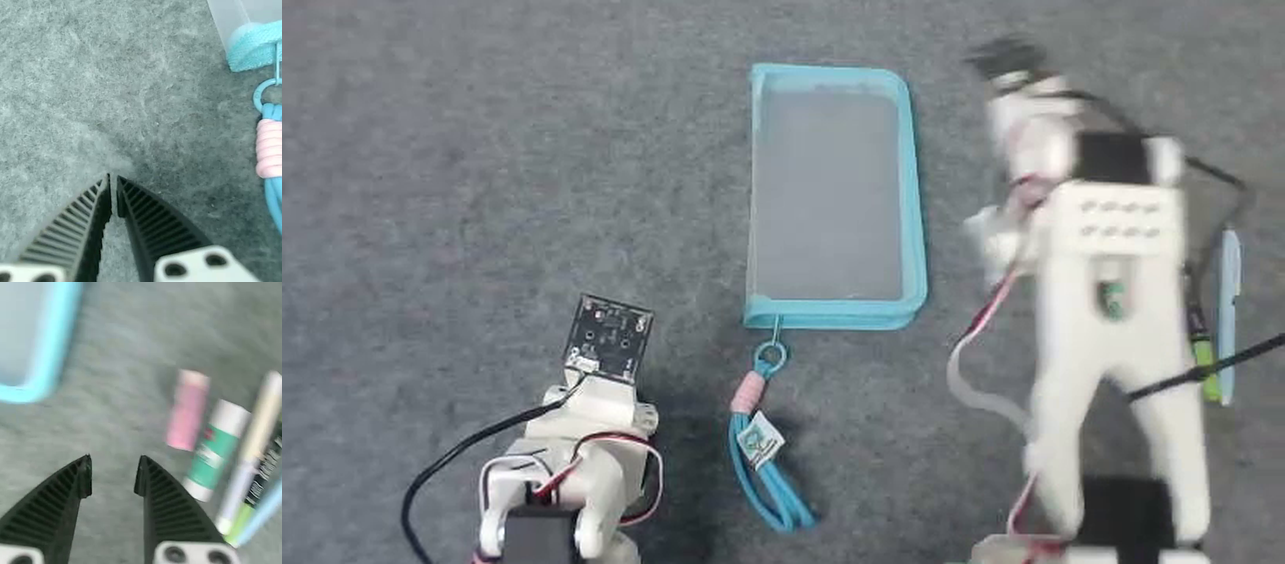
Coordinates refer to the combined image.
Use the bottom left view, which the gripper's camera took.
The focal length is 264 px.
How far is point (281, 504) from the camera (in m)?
0.248
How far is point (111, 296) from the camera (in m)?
0.197
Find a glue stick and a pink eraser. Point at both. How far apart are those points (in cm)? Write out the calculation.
Glue stick: at (216, 449), depth ≈ 21.1 cm
Pink eraser: at (187, 409), depth ≈ 20.3 cm
Difference in the image plane ≈ 4.0 cm
Depth difference = 21.1 − 20.3 = 0.8 cm
Straight-line distance = √(difference in the image plane² + depth difference²) = √(4.0² + 0.8²) = 4.1 cm
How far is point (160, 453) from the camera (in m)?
0.227
